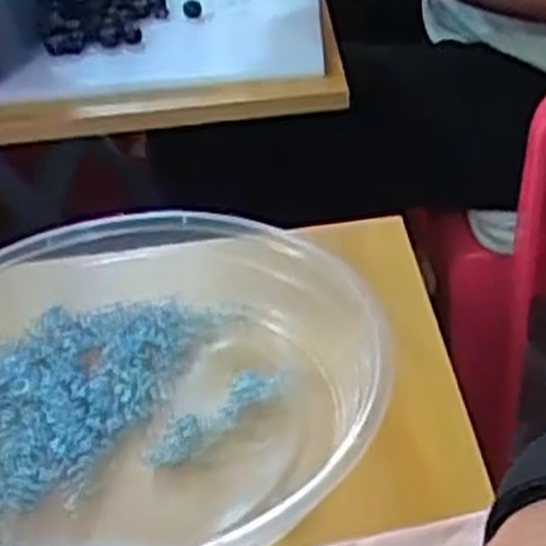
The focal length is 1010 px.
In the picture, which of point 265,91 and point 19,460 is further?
point 265,91

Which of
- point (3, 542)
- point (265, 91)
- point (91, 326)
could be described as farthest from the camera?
point (265, 91)

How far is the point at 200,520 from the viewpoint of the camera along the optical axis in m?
0.376

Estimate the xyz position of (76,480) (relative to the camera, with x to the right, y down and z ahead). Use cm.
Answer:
(-7.6, 8.0, 39.0)

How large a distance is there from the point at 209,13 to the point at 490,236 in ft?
0.994

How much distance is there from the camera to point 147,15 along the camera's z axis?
33.52 inches

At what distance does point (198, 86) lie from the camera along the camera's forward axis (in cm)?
75.5

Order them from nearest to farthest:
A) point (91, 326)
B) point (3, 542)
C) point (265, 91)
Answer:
point (3, 542) < point (91, 326) < point (265, 91)

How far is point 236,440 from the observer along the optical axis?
403 mm

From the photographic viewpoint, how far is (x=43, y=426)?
411mm

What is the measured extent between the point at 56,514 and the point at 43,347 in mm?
95

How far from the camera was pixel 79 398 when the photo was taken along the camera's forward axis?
42.2 cm

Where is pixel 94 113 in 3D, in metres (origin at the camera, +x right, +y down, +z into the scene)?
(-0.132, -0.118, 0.762)

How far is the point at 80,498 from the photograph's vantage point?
384 mm

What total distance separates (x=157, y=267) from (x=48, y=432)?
97 mm

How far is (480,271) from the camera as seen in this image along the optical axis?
2.831ft

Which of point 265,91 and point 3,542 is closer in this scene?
point 3,542

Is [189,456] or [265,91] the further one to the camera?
[265,91]

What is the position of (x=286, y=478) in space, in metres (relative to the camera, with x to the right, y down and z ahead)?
(0.006, 0.080, 0.390)

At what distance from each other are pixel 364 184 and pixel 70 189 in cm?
29.2

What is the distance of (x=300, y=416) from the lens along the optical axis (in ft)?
1.362

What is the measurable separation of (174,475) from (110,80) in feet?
1.484

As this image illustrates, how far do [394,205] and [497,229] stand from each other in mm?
225
